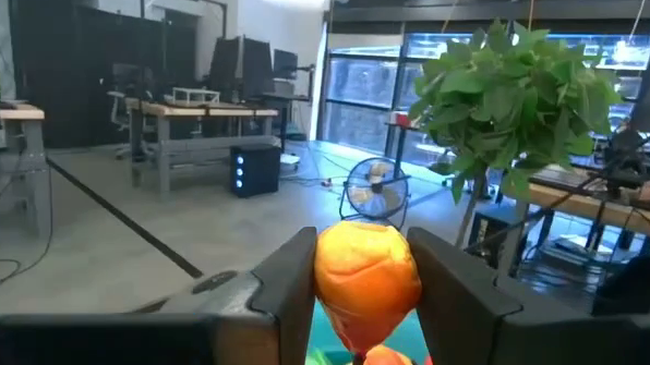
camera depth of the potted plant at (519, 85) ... 1 foot
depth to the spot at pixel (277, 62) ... 14 feet
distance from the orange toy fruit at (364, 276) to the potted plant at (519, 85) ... 1 foot
